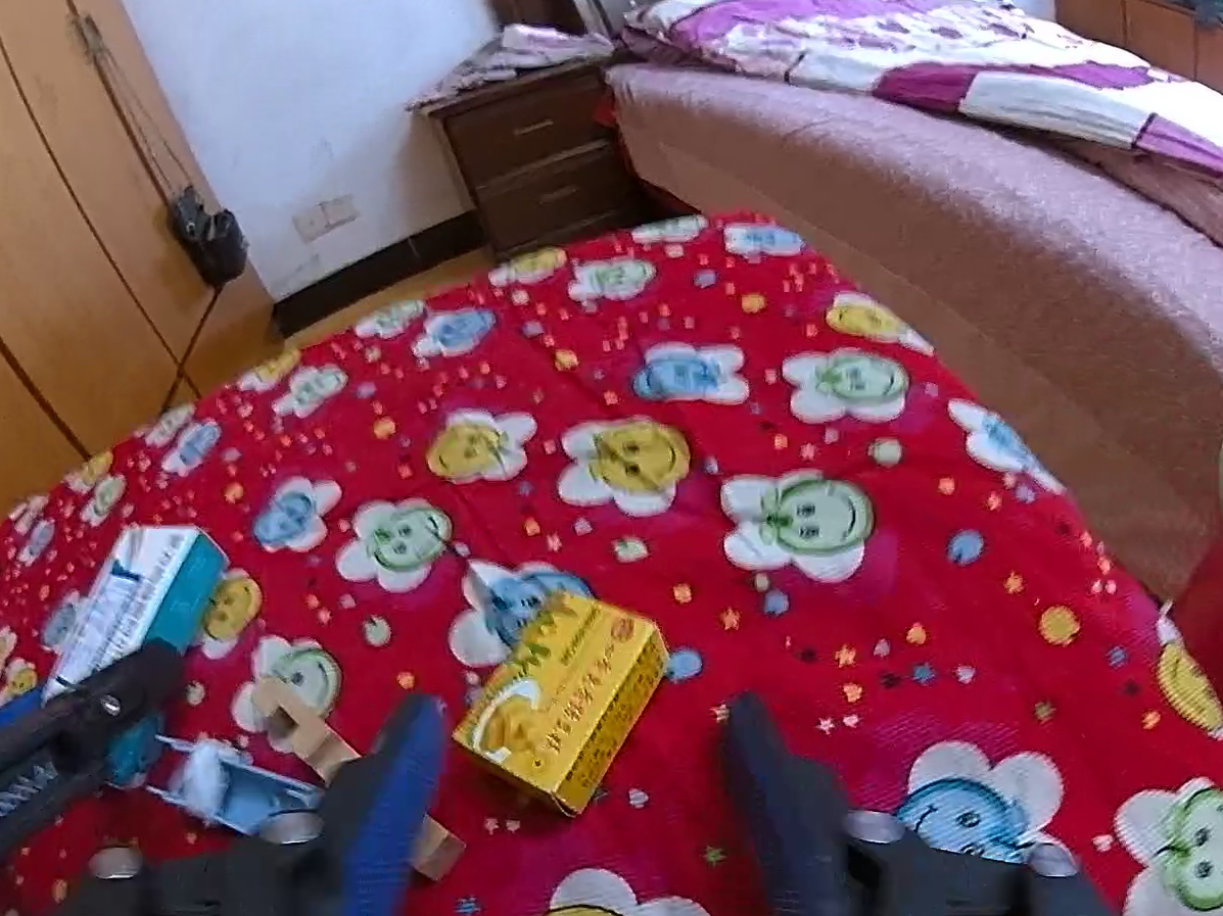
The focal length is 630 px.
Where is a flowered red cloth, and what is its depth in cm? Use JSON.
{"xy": [679, 421], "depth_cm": 18.8}
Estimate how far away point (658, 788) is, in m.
0.120
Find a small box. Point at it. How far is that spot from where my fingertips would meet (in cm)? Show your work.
Where the fingertips would meet: at (594, 715), depth ≈ 12.9 cm
Small box: at (560, 707), depth ≈ 11.9 cm
Forward = object depth - fingertip depth = 11.9 - 12.9 = -1.0 cm
Right of the fingertips ≈ -0.7 cm
Down from the fingertips ≈ -0.5 cm
Distance = √(forward² + right² + down²) = √((-1.0)² + (-0.7)² + (-0.5)²) = 1.3 cm
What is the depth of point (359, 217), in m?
1.576
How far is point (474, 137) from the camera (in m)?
1.255
